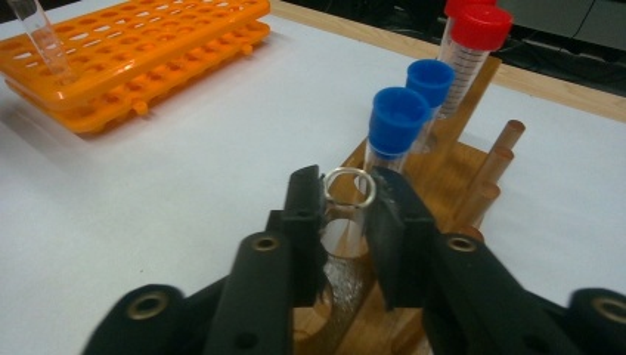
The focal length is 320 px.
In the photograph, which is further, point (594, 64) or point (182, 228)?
point (594, 64)

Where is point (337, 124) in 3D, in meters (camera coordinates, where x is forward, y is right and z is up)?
(0.286, 0.022, 0.046)

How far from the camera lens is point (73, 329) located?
167mm

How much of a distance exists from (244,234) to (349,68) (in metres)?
0.229

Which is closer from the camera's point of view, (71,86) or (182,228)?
(182,228)

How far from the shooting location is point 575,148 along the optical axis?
271 millimetres

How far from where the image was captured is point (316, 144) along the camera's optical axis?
0.269m

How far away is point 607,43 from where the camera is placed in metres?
1.250

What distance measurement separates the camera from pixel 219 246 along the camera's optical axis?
0.662 feet

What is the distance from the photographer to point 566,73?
1.553 metres

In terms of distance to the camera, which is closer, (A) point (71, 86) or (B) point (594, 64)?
(A) point (71, 86)

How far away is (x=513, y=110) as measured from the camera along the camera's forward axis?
30.7 centimetres

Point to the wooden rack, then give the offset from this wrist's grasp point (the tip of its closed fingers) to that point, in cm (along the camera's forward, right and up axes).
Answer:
[459, 169], offset (11.7, 9.7, 1.2)

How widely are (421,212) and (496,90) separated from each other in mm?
317

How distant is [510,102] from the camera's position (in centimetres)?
31.5

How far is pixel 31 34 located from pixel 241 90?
0.518 feet

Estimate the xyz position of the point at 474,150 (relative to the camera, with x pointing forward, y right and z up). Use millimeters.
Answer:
(243, 123, 20)

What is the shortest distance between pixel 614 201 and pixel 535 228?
74 millimetres
